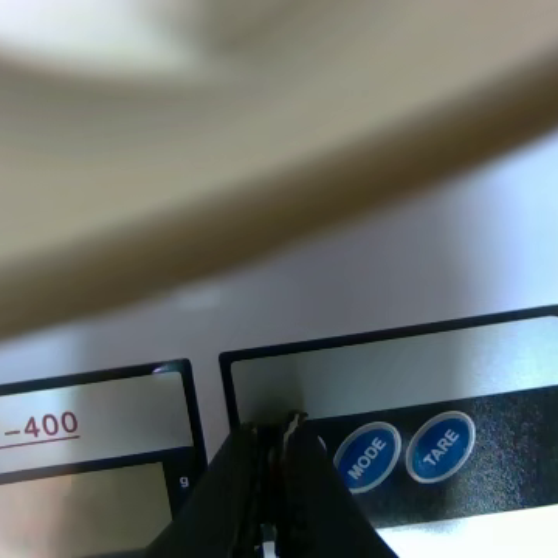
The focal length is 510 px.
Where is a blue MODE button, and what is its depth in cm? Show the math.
Pixel: (368, 454)
Opposite edges: (349, 436), (387, 475)
Size in pixels = √((387 - 349)² + (475 - 436)²) = 54 px
Physical size ≈ 1.1 cm
Distance from the camera = focal length · physical size / size in pixels = 510 · 1.1 / 54 = 10.4 cm
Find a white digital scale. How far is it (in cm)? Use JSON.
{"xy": [24, 447], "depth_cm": 9.5}
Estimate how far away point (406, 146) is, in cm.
9.6
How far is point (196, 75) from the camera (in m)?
0.10
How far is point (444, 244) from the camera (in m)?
0.09
